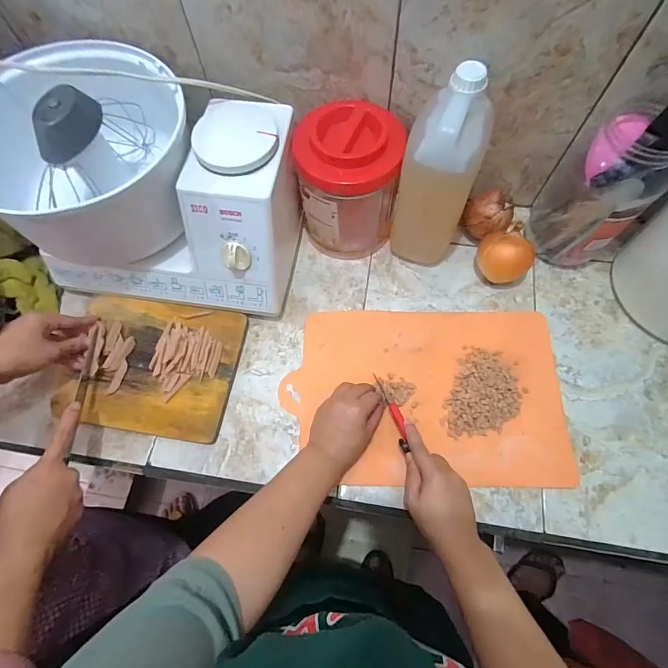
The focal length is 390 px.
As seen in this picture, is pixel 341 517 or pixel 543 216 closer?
pixel 543 216

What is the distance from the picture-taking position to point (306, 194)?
1.721ft

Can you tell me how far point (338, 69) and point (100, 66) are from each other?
308 millimetres

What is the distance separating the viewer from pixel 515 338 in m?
0.56

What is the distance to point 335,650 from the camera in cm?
22.7

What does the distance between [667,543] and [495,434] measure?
0.22m

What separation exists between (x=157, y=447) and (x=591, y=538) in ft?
1.80

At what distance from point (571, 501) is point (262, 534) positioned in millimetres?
379

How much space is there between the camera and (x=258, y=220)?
468 mm

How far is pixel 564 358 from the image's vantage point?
1.796 feet

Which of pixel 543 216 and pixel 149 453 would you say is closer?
pixel 149 453

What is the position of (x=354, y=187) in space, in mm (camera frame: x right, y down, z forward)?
(25, -182, 487)

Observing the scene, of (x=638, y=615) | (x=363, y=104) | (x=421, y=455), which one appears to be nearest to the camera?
(x=421, y=455)

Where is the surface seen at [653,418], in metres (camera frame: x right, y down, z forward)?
(0.421, 0.111, 0.515)

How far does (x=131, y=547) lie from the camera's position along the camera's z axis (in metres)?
0.60

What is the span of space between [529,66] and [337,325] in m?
0.39

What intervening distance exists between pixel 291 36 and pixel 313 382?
0.43 m

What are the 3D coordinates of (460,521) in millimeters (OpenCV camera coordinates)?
(130, 194, 403)

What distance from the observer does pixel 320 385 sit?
1.774 feet

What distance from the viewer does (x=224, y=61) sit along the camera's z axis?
502mm

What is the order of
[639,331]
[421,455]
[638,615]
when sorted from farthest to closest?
[638,615] → [639,331] → [421,455]

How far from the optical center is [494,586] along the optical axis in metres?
0.36

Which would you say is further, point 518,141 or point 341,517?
point 341,517
